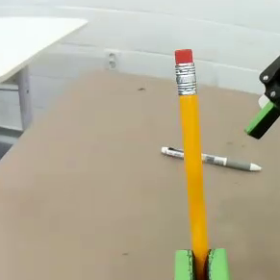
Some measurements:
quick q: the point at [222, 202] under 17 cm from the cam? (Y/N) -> N
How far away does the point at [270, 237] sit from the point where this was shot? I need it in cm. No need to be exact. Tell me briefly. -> The estimated depth of the point at [270, 237] from the camera is 36 cm.
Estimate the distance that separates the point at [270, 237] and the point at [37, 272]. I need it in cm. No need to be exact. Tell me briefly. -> As the crow flies, the point at [270, 237] to the point at [37, 272] is 25 cm.
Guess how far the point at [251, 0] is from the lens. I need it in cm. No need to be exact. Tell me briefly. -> From the viewpoint of this photo, the point at [251, 0] is 138 cm away.
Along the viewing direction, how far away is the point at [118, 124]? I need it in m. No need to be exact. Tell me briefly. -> Relative to the camera, the point at [118, 124] sits at a depth of 0.55 m.
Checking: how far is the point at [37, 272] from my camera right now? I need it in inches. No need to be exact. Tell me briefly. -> The estimated depth of the point at [37, 272] from the camera is 12 in.
